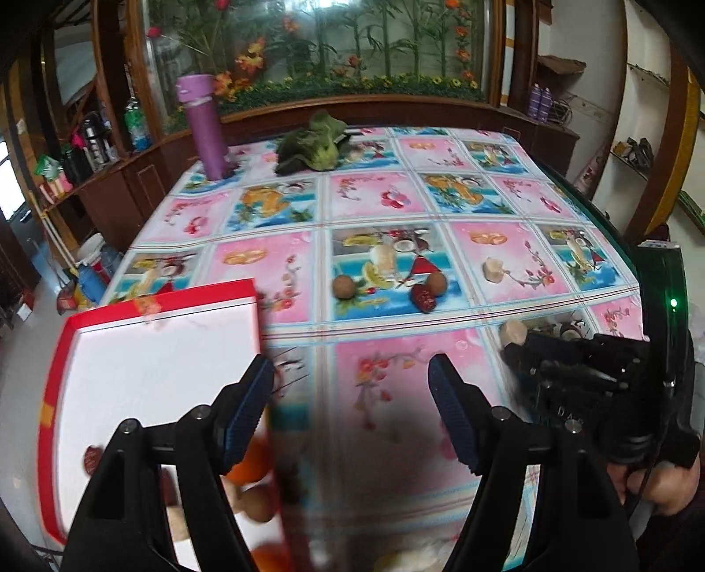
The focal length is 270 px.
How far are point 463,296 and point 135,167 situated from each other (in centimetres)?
151.8

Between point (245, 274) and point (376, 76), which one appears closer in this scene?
point (245, 274)

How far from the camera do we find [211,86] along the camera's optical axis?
0.33m

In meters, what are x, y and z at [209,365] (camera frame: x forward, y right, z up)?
(0.198, -0.117, -0.063)

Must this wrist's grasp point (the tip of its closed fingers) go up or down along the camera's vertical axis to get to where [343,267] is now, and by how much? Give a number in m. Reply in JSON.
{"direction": "up", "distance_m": 0.057}

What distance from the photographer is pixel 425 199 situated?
0.35 meters

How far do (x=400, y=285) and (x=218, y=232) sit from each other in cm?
24.9

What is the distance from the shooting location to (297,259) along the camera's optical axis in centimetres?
28.4

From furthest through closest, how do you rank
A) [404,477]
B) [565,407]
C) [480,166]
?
[480,166] → [404,477] → [565,407]

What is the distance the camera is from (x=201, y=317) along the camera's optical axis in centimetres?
23.1

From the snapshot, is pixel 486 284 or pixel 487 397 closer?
pixel 487 397

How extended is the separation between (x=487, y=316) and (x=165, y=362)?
296 mm

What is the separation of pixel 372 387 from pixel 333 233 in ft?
0.60

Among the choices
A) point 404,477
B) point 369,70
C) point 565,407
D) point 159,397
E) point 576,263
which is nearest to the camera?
point 565,407

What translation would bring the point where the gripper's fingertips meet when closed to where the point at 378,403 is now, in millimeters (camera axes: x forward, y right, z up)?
(51, 21, -46)

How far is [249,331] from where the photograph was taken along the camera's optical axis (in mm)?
223

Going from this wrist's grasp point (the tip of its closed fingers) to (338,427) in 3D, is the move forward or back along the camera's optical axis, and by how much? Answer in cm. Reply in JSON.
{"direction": "forward", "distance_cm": 4.0}

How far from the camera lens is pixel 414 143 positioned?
48.9 centimetres

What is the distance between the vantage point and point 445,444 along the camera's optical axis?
156 millimetres

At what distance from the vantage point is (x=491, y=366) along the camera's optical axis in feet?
0.63

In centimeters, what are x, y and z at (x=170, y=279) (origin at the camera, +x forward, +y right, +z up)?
(27.7, -21.7, 1.3)

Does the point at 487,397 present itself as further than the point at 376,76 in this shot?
No

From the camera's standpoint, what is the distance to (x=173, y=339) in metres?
0.21

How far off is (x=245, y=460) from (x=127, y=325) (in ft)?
0.69

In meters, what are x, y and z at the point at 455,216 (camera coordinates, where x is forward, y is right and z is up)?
(0.325, 0.137, 0.096)

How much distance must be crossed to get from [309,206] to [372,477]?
12.64 inches

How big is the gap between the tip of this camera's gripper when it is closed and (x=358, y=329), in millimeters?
94
